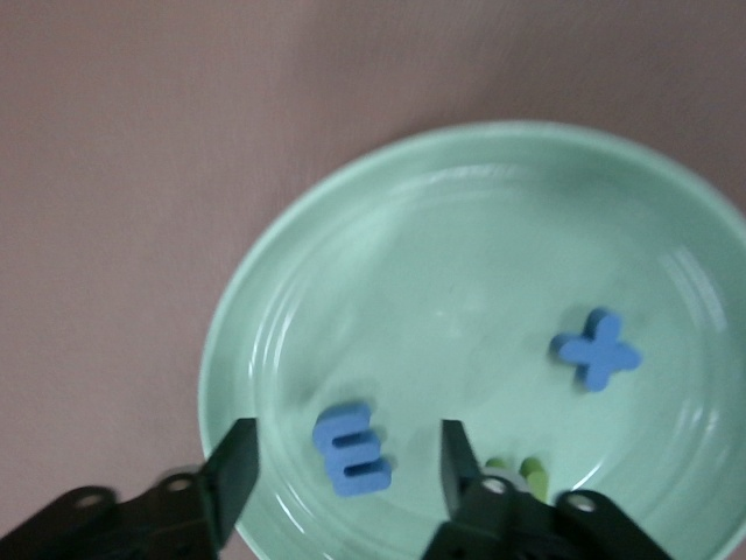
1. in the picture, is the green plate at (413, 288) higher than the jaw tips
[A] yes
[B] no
A
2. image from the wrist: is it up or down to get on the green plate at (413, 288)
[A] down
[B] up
B
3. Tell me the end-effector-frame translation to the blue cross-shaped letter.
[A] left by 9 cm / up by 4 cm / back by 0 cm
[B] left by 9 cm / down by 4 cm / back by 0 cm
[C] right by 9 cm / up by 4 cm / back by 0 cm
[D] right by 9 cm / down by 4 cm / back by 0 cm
C
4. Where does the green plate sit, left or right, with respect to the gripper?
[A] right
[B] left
A
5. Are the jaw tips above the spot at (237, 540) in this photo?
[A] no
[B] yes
B
